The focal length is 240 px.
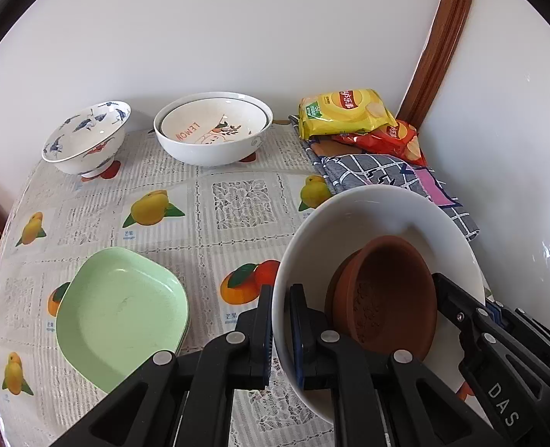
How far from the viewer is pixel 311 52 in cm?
40.0

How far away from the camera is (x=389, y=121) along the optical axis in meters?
0.370

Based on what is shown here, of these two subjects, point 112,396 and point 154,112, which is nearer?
point 112,396

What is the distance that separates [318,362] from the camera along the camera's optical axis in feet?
0.225

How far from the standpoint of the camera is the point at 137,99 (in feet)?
1.211

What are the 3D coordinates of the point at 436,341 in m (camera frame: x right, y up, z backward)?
(0.100, -0.073, -0.108)

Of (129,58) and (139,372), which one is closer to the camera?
(139,372)

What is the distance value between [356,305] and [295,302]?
0.045m

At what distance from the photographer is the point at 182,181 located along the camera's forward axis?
13.12 inches

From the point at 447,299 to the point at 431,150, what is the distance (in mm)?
597

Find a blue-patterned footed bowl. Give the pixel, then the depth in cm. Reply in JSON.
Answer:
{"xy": [88, 137], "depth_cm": 33.4}

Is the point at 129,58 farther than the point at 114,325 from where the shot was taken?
Yes

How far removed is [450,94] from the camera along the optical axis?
0.416m

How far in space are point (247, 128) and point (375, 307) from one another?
0.377m

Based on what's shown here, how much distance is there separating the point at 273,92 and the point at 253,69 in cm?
7.3

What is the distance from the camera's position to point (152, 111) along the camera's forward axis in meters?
0.401

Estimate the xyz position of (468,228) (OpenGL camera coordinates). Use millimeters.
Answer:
(339, -6, -313)

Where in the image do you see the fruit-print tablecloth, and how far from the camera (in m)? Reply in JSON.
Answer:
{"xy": [230, 202], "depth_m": 0.323}

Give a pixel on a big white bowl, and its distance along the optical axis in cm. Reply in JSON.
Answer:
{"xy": [369, 217], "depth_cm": 12.3}

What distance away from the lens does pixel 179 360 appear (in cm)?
6.7
